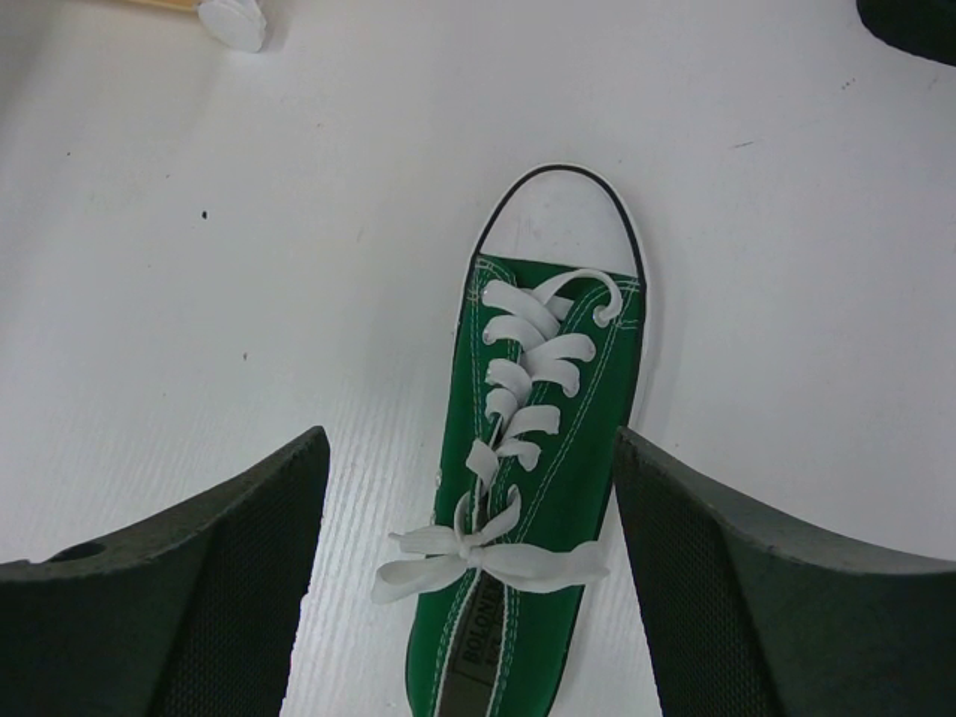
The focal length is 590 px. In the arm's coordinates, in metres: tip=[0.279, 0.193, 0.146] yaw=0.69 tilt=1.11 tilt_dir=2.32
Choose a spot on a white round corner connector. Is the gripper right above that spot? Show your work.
White round corner connector: pixel (233, 33)
Going straight down, the gripper lands at: (490, 458)
Offset right in the image ≈ -0.150 m
Offset up in the image ≈ 0.247 m
Image right, in the arm's axes = (cos(yaw), sin(yaw)) = (cos(0.69), sin(0.69)) = (0.771, 0.637)
Image up, in the arm's axes = (-sin(yaw), cos(yaw)) = (-0.637, 0.771)
Move = offset right × image right + offset up × image up = -0.150 × (0.771, 0.637) + 0.247 × (-0.637, 0.771) = (-0.273, 0.095) m
Target = tip + move = (0.279, 0.193) + (-0.273, 0.095) = (0.006, 0.288) m
Length of the move = √((-0.273)² + 0.095²) = 0.289 m
Lined up (within 0.02 m)? 0.289 ≥ 0.02, so no
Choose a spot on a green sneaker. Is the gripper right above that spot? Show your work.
Green sneaker: pixel (545, 362)
Going straight down, the gripper lands at: (490, 458)
Offset right in the image ≈ 0.021 m
Offset up in the image ≈ 0.038 m
Image right, in the arm's axes = (cos(yaw), sin(yaw)) = (cos(0.69), sin(0.69)) = (0.771, 0.637)
Image up, in the arm's axes = (-sin(yaw), cos(yaw)) = (-0.637, 0.771)
Move = offset right × image right + offset up × image up = 0.021 × (0.771, 0.637) + 0.038 × (-0.637, 0.771) = (-0.008, 0.043) m
Target = tip + move = (0.279, 0.193) + (-0.008, 0.043) = (0.271, 0.236) m
Length of the move = √((-0.008)² + 0.043²) = 0.044 m
Lined up (within 0.02 m)? 0.044 ≥ 0.02, so no
